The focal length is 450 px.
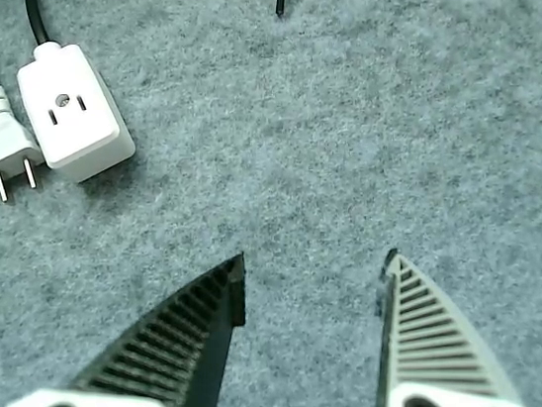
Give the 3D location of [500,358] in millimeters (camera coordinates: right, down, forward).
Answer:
(80, 54, 157)

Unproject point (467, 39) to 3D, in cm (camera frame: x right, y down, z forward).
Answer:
(8.1, -6.8, 18.6)

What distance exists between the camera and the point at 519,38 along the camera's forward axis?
18.4cm

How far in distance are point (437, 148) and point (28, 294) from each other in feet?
0.554

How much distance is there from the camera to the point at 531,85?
0.179 metres

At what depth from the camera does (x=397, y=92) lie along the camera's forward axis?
0.599 ft

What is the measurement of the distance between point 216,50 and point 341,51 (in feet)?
0.176

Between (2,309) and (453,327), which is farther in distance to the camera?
(2,309)

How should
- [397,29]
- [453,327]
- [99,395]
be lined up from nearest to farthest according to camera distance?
[99,395], [453,327], [397,29]

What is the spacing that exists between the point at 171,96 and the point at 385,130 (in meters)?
0.090

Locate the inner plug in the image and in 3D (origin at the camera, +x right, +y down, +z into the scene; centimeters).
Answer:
[11,145], at (-10.2, -2.3, 17.6)

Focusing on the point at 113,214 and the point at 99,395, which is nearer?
the point at 99,395

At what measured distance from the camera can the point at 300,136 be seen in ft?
0.592

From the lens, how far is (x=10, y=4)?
20.7 centimetres

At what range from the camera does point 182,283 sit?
0.556 feet

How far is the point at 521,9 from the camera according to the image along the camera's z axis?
0.187 metres

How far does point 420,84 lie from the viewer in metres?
0.182

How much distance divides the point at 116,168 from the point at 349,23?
0.116 m
